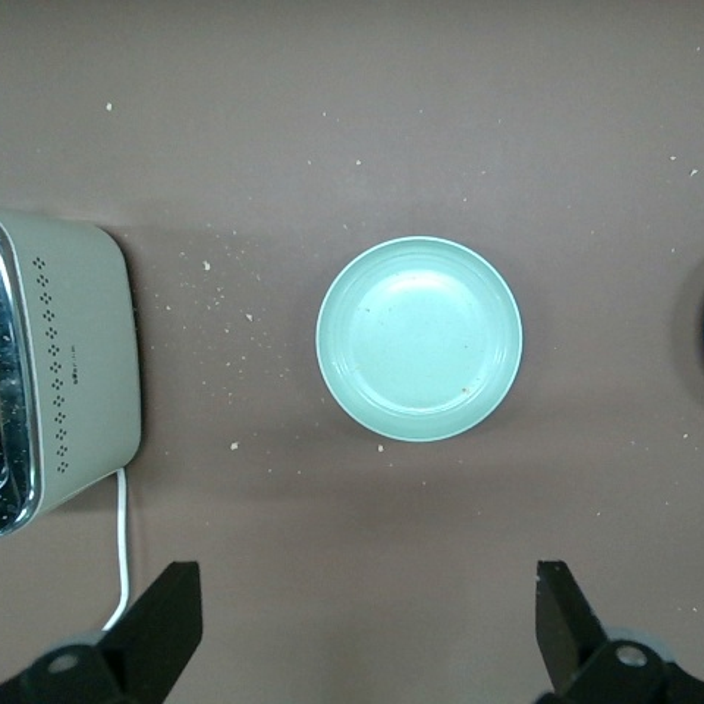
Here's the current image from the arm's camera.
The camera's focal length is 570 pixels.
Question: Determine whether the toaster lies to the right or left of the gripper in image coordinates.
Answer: left

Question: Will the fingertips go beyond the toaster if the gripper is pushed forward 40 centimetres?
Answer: yes

